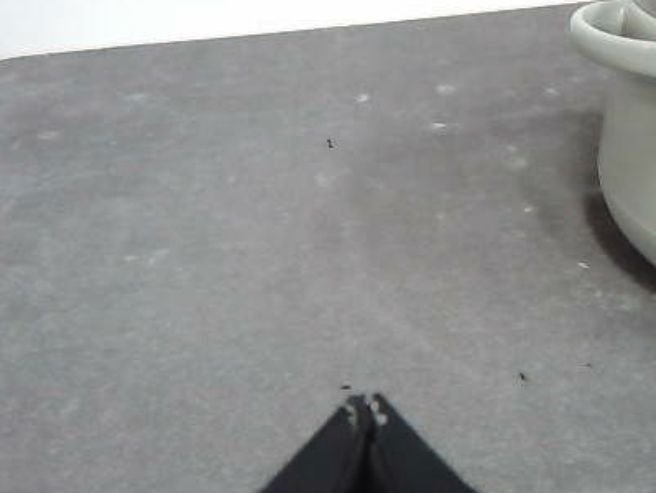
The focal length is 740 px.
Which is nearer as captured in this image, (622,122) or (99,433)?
(99,433)

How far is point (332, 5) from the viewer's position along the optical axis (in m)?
0.754

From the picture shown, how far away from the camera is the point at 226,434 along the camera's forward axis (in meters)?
0.290

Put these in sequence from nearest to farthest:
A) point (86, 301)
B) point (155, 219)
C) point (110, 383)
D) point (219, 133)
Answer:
point (110, 383) → point (86, 301) → point (155, 219) → point (219, 133)

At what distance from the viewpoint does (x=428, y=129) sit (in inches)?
20.55

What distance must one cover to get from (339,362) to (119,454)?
9.5 centimetres

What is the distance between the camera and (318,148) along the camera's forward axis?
1.675 ft

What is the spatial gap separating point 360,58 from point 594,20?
1.236ft

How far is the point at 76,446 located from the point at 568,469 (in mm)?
185

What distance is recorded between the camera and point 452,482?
0.095m

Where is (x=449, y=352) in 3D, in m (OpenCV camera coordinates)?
(0.052, 0.046, 0.318)

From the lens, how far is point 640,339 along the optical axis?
1.020 ft

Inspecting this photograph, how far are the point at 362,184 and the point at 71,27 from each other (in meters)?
0.424

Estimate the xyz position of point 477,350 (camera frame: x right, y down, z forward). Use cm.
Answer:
(6.4, 4.5, 31.7)

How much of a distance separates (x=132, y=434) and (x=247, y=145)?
27.0 cm

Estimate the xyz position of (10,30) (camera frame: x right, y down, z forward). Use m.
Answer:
(-0.301, -0.205, 0.736)

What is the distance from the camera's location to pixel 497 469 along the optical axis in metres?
0.262

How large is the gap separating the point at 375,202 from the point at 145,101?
10.55 inches

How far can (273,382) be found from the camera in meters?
0.313

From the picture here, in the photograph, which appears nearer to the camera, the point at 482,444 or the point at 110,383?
the point at 482,444

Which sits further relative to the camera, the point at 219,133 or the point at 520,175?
the point at 219,133

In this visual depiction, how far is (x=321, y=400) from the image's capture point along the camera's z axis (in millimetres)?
301

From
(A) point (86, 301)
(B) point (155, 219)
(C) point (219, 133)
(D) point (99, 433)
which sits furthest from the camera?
(C) point (219, 133)
